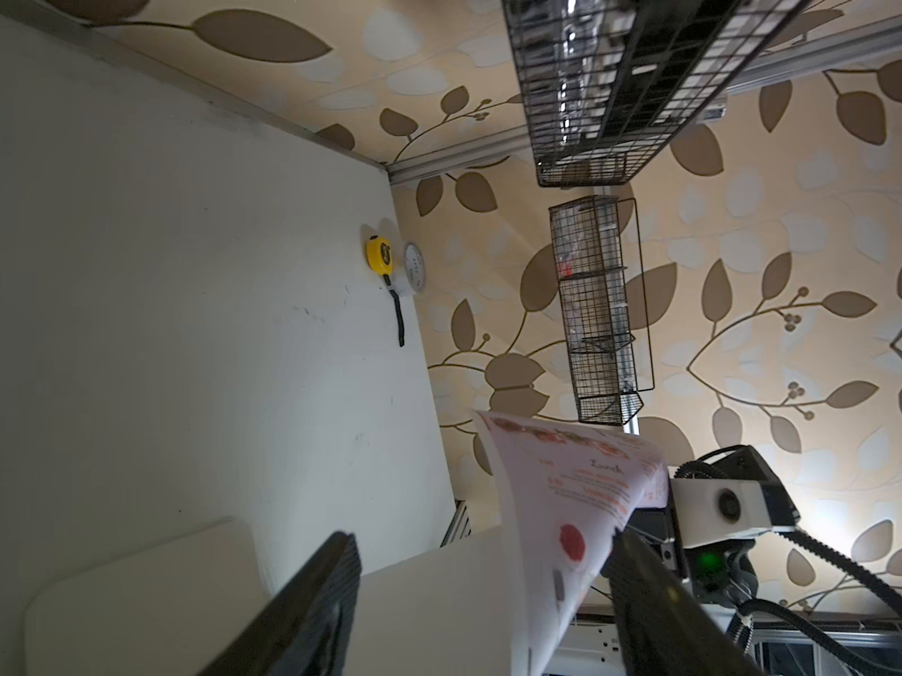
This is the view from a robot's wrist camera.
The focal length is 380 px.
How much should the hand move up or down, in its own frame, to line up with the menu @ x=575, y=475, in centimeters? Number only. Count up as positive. -7.3
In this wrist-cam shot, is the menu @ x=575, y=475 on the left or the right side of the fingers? right
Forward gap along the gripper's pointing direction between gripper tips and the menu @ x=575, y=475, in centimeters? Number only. 9.4
